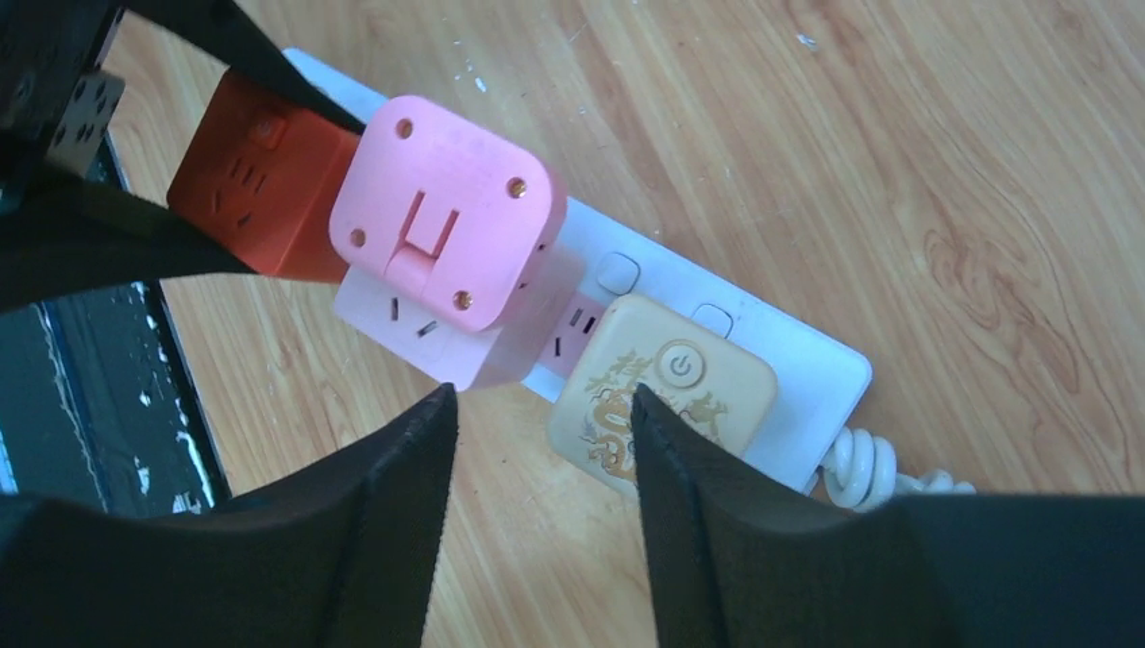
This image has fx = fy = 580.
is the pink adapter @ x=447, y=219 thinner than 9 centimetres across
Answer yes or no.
yes
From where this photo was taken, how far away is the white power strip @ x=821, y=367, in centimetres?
Roughly 21.7 centimetres.
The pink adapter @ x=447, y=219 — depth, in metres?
Roughly 0.169 metres from the viewpoint.
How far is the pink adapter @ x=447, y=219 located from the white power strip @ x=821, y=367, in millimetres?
Roughly 147 millimetres.
